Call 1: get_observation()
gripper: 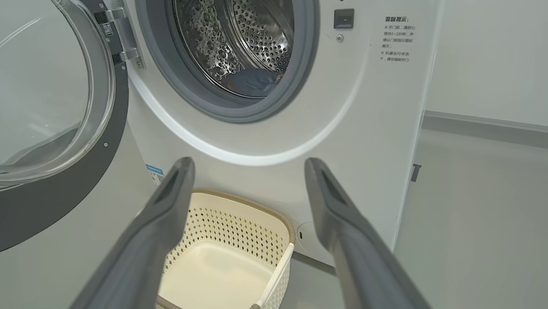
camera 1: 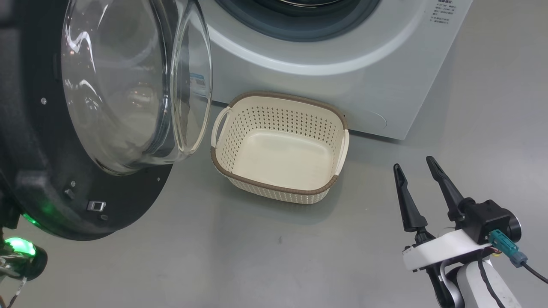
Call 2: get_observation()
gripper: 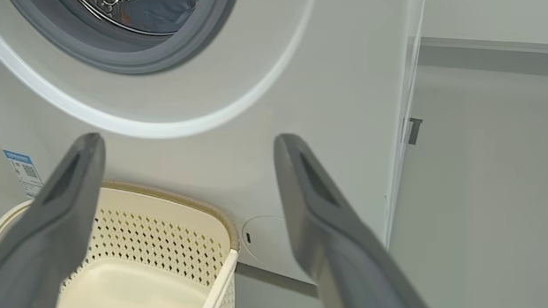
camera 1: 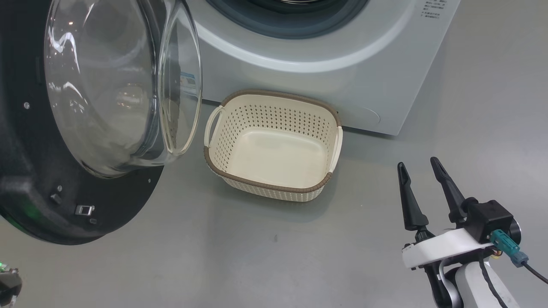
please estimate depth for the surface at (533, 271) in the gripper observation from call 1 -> 54.2 cm
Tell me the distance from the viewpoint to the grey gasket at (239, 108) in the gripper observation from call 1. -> 45.7 cm
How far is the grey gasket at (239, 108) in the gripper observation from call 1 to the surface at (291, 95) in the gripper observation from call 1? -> 9.6 cm
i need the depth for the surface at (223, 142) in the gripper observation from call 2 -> 45.0 cm
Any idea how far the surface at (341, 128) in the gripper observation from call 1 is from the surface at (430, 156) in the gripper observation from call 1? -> 61.4 cm
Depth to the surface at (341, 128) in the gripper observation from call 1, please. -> 38.0 cm
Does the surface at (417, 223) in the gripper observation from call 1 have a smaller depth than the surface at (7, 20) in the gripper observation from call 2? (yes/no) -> No
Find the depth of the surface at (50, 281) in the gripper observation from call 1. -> 54.0 cm
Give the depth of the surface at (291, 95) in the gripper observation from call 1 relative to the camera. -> 40.7 cm
